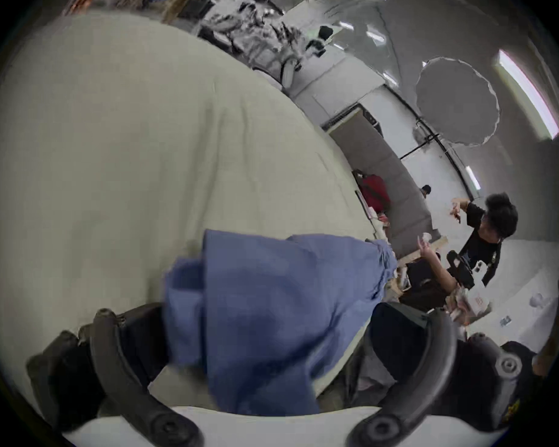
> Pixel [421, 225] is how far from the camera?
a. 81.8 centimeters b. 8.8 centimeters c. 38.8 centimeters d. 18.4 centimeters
a
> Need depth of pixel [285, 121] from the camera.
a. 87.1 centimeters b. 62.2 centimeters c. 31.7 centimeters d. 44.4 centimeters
d
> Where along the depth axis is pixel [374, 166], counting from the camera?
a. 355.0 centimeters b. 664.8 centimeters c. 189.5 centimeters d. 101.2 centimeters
d
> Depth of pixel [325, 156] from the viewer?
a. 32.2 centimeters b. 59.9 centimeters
b
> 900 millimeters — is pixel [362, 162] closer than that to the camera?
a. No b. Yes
a
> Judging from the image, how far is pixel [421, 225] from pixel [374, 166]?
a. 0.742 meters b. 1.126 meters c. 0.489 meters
c
